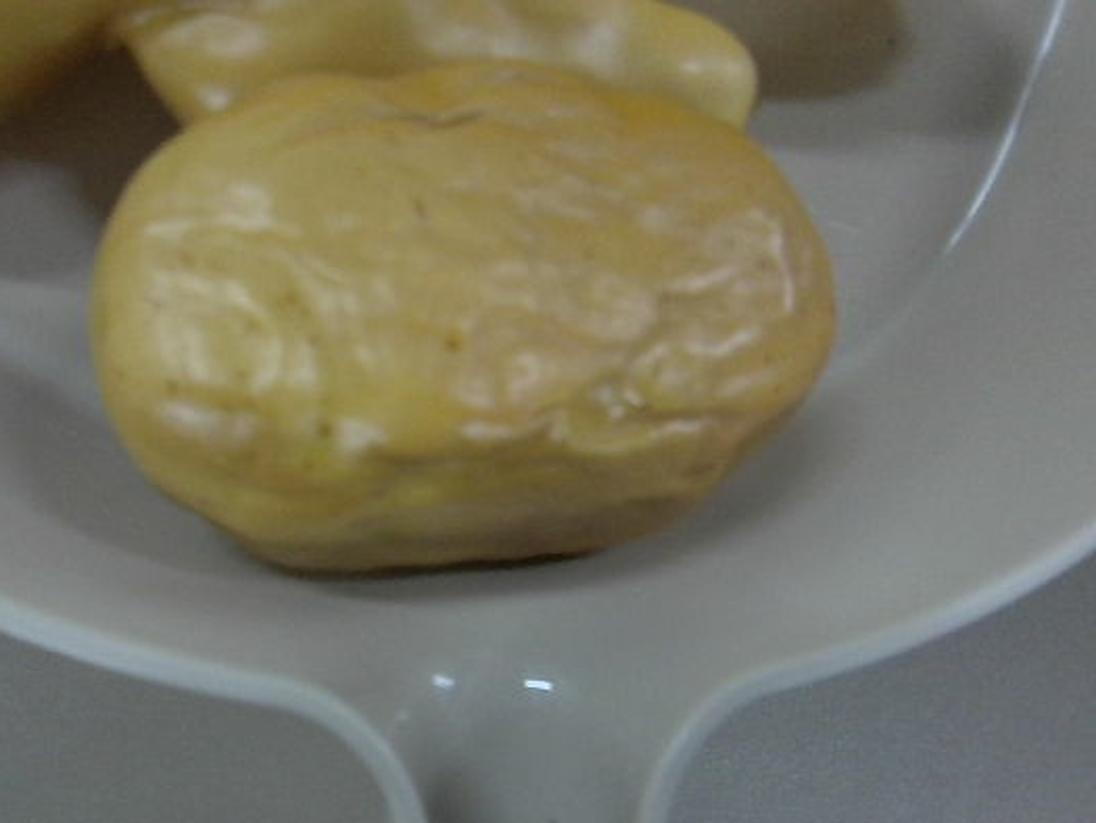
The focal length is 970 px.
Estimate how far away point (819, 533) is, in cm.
13.5
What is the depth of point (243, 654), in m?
0.109
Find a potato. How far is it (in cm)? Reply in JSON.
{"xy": [472, 312], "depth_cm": 10.0}
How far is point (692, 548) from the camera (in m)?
0.137
